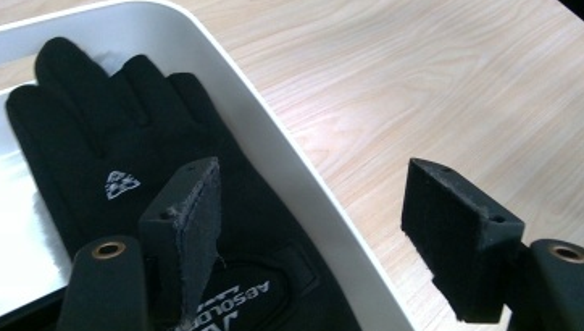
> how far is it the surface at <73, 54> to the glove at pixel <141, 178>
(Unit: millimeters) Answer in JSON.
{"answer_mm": 90}
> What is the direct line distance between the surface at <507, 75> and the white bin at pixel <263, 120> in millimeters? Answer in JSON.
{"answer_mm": 341}
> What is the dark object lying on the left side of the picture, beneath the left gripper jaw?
It is a black glove with white printing on it.
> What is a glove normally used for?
Covering and protecting a hand
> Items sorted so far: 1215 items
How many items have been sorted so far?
So far, 1215 items have been sorted.
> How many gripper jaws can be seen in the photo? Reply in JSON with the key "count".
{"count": 2}
